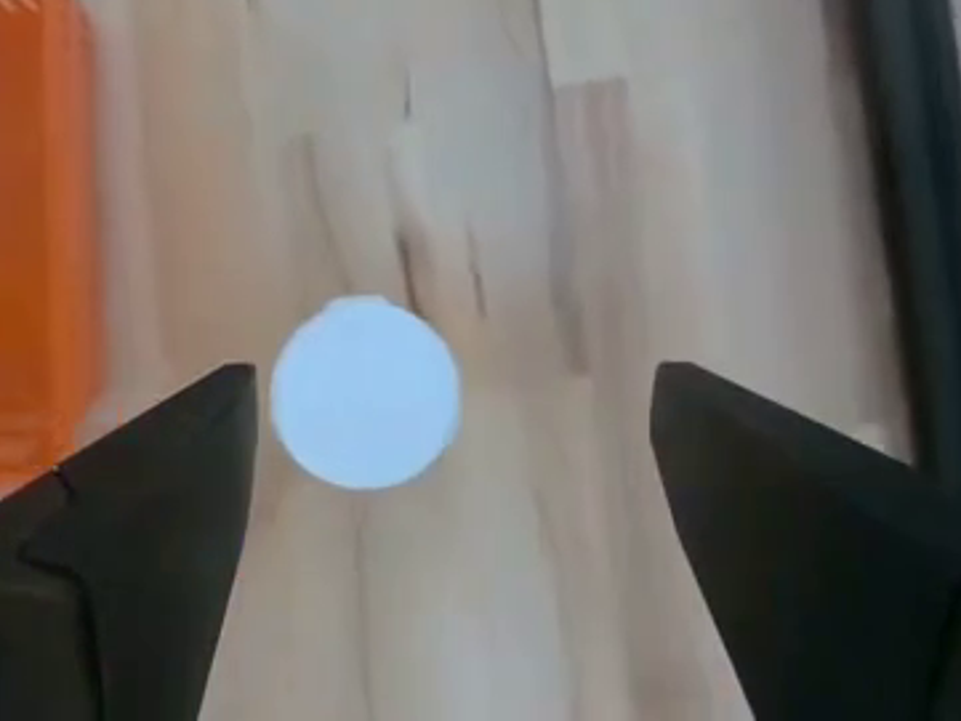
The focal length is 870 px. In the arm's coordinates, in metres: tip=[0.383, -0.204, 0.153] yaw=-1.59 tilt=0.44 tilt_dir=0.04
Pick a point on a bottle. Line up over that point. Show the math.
Bottle: at (366, 395)
Where the gripper would land: (427, 357)
Offset right in the image ≈ -0.014 m
Offset up in the image ≈ -0.009 m
Image right, in the arm's axes = (cos(yaw), sin(yaw)) = (cos(-1.59), sin(-1.59)) = (-0.019, -1.000)
Image up, in the arm's axes = (-sin(yaw), cos(yaw)) = (1.000, -0.019)
Move = offset right × image right + offset up × image up = -0.014 × (-0.019, -1.000) + (-0.009) × (1.000, -0.019) = (-0.009, 0.014) m
Target = tip + move = (0.383, -0.204) + (-0.009, 0.014) = (0.374, -0.190) m
Distance to move = √((-0.009)² + 0.014²) = 0.017 m
Lined up before the move (within 0.02 m)? 0.017 < 0.02, so yes
